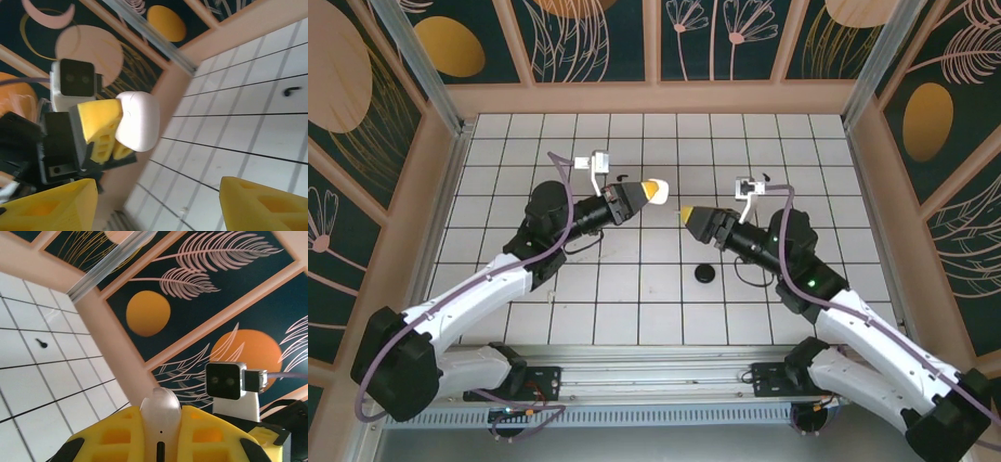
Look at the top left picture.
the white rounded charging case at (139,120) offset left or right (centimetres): left: 1.2
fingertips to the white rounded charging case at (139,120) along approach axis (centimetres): 4.8
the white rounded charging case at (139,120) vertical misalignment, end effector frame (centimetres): up: 1.2
